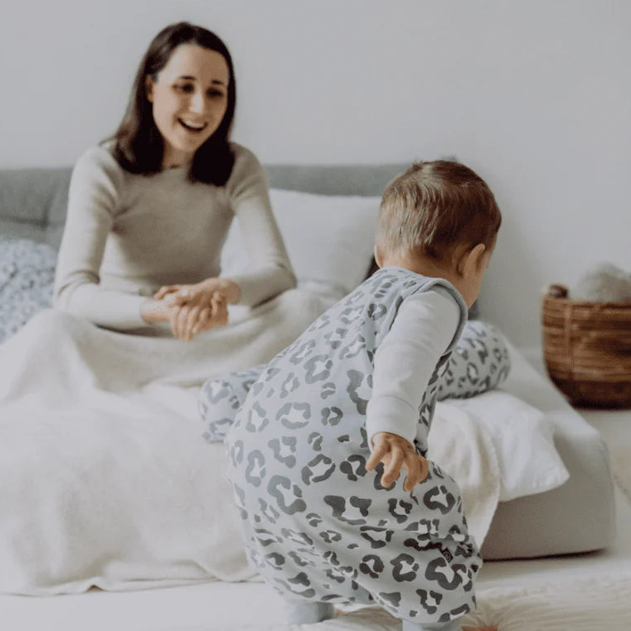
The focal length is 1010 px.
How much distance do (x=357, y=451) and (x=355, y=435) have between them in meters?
0.02

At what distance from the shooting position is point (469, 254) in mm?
1218

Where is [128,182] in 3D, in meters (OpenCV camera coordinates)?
(-0.37, -0.27, 2.03)

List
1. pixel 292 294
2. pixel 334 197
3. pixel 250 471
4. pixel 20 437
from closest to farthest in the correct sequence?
pixel 250 471, pixel 20 437, pixel 292 294, pixel 334 197

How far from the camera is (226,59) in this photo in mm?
1971

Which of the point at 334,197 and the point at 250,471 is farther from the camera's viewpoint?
the point at 334,197

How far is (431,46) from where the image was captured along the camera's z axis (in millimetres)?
2989

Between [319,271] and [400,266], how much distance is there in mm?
1301

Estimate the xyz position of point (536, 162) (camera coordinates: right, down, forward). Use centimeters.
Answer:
(67, -47, 306)

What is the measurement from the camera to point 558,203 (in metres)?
3.08

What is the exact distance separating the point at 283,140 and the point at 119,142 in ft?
3.47

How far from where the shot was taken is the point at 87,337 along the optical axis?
1.85 metres

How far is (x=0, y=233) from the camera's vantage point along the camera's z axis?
2.72 meters

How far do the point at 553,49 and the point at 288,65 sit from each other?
31.5 inches

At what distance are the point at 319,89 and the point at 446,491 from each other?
79.7 inches

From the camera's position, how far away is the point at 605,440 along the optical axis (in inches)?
97.0

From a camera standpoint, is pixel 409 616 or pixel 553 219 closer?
pixel 409 616

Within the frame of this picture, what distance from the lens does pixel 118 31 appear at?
9.70 feet

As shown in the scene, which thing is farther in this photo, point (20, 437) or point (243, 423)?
point (20, 437)

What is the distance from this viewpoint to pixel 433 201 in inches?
46.6

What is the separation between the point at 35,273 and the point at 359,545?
140 cm

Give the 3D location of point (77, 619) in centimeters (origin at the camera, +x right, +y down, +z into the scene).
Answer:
(-34, 44, 147)

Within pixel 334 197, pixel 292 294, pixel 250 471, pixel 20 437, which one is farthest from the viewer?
pixel 334 197
